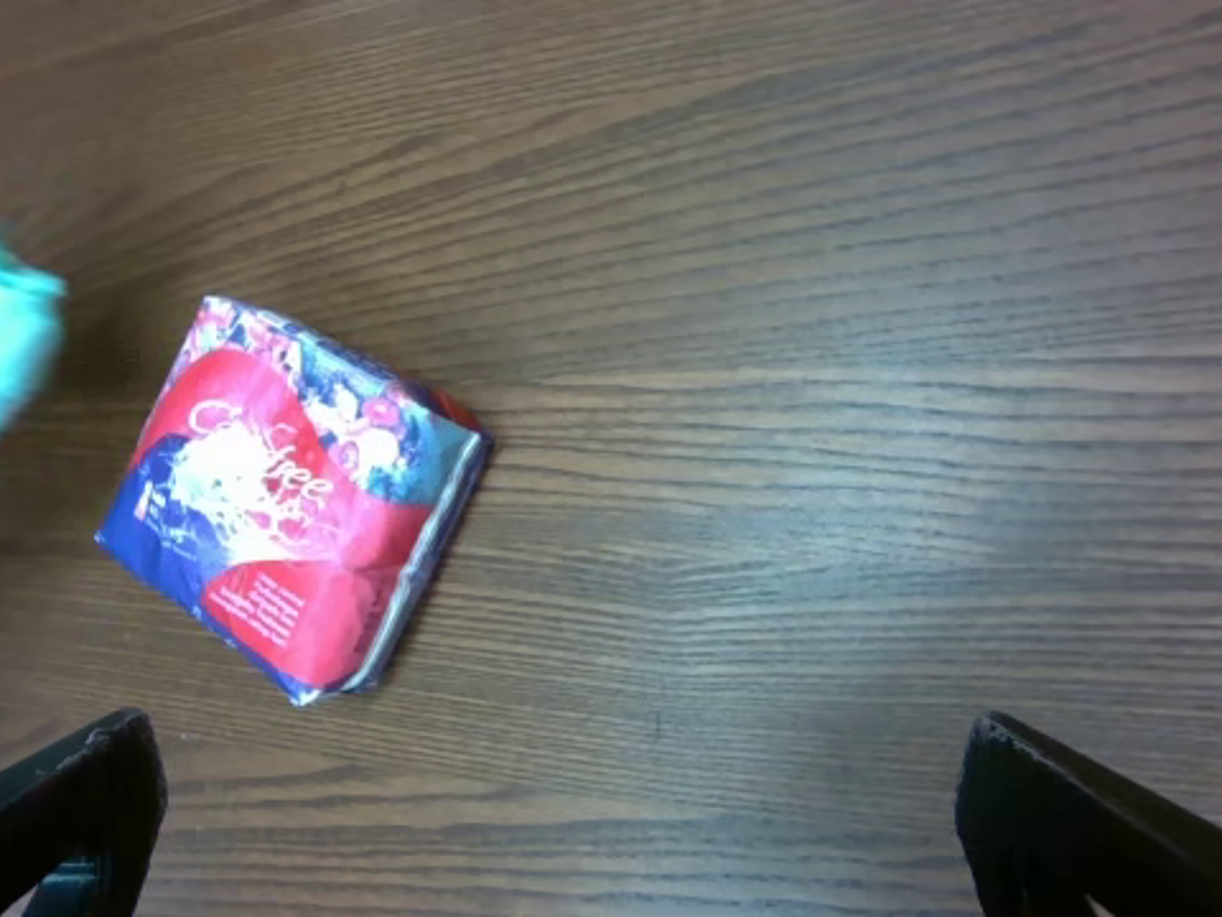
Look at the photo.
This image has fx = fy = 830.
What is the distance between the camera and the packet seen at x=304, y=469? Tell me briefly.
I'd estimate 0.308 metres.
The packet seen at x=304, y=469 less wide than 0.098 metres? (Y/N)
N
